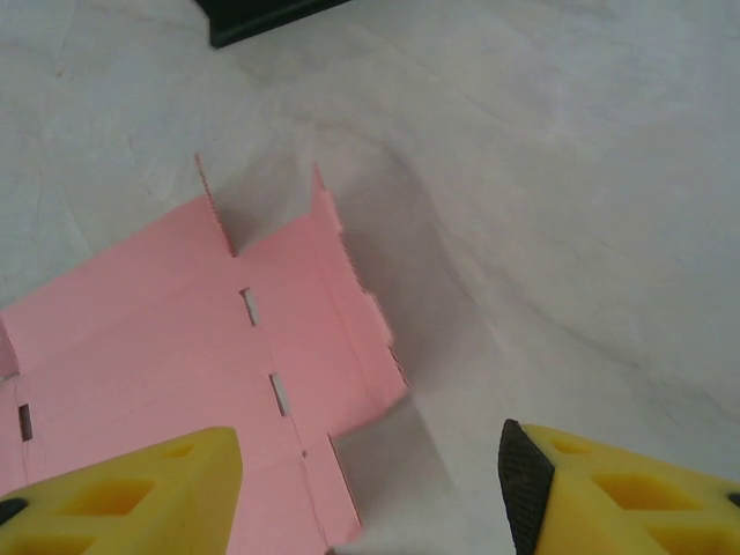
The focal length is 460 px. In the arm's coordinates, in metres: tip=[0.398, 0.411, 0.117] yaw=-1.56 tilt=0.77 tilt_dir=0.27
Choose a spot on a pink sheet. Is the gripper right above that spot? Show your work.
Pink sheet: at (174, 346)
Going straight down, the gripper lands at: (430, 429)
Gap right in the picture ≈ -0.129 m
Gap up in the picture ≈ 0.038 m
Picture right, in the arm's axes = (cos(yaw), sin(yaw)) = (cos(-1.56), sin(-1.56)) = (0.011, -1.000)
Picture up, in the arm's axes = (-sin(yaw), cos(yaw)) = (1.000, 0.011)
Move = gap right · picture right + gap up · picture up = -0.129 · (0.011, -1.000) + 0.038 · (1.000, 0.011) = (0.037, 0.129) m
Target = tip + move = (0.398, 0.411) + (0.037, 0.129) = (0.435, 0.540) m
Distance to move = √(0.037² + 0.129²) = 0.134 m
Lined up (within 0.02 m)? 0.134 ≥ 0.02, so no
